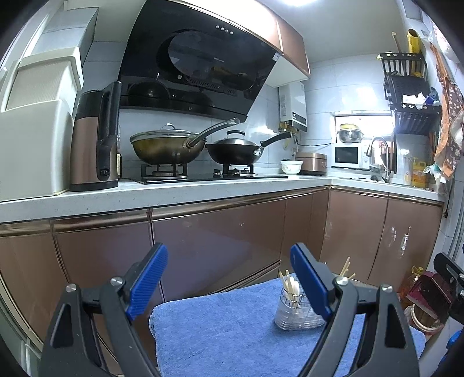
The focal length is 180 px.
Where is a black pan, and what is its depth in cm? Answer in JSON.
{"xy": [231, 151], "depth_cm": 87.2}
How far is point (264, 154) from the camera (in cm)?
148.5
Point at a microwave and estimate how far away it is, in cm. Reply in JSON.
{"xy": [347, 155], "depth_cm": 142.5}
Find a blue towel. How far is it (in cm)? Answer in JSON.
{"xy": [228, 334], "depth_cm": 34.2}
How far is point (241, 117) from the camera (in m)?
1.189
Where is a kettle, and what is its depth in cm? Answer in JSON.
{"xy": [94, 164], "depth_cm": 32.9}
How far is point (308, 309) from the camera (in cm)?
31.9
